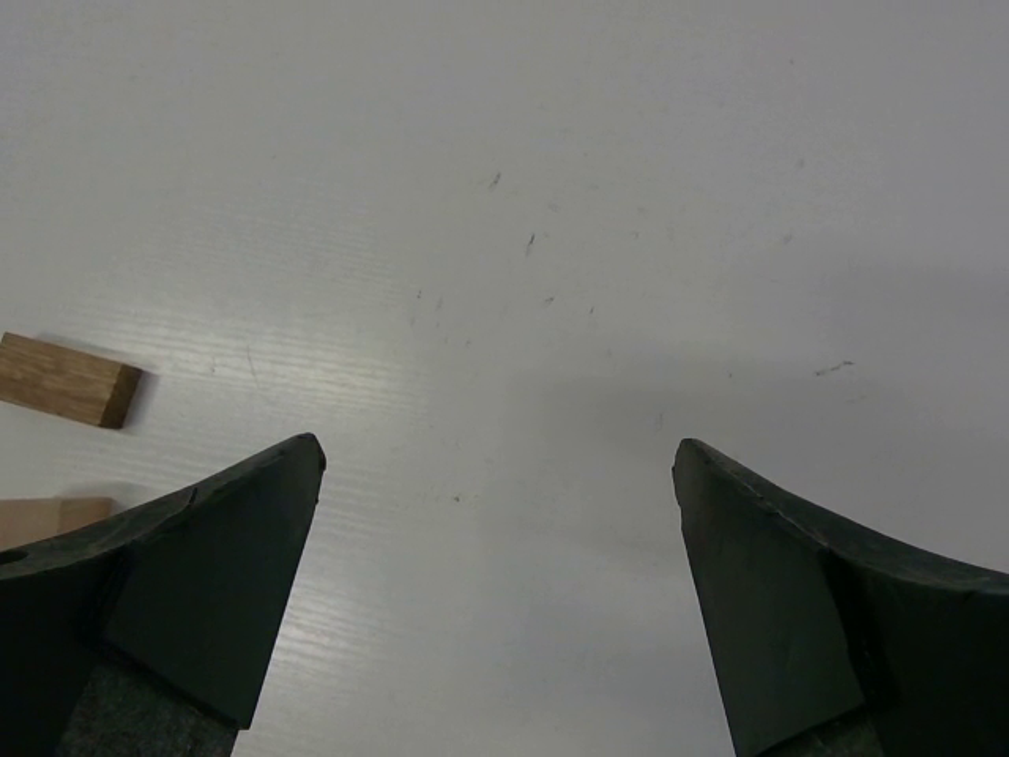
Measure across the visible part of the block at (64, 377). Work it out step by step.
True size ≈ 2.8 cm
Endpoints: (55, 413), (72, 351)
Apparent size = √((72 − 55)² + (413 − 351)²) = 64 px
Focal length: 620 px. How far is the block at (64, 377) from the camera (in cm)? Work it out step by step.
Distance = focal length × true size ÷ apparent size = 620 × 2.8 ÷ 64 = 27.1 cm
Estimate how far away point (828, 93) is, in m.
0.30
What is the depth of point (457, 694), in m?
0.26
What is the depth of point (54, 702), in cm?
6.8
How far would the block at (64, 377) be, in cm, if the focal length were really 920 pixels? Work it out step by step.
Distance = focal length × true size ÷ apparent size = 920 × 2.8 ÷ 64 = 40.2 cm
